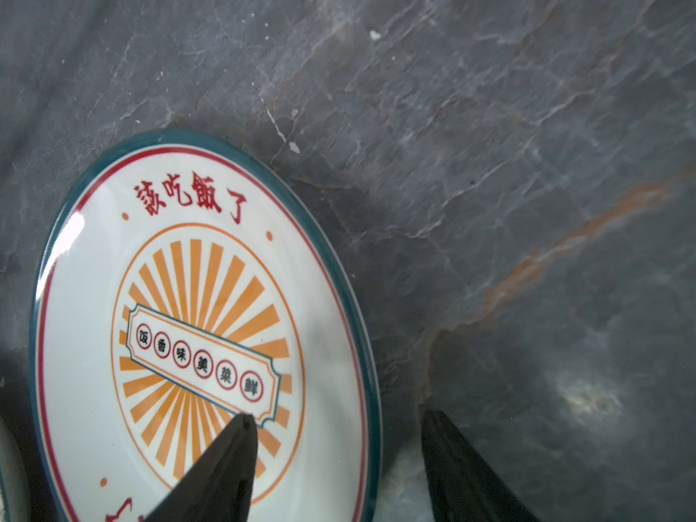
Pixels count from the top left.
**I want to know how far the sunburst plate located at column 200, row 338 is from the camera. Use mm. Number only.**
134

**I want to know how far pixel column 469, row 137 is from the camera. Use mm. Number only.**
97

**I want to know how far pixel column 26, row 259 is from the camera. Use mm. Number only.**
201

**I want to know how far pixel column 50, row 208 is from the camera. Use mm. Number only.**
188

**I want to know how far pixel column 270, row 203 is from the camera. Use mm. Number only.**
105

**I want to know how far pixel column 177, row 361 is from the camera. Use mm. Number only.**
140

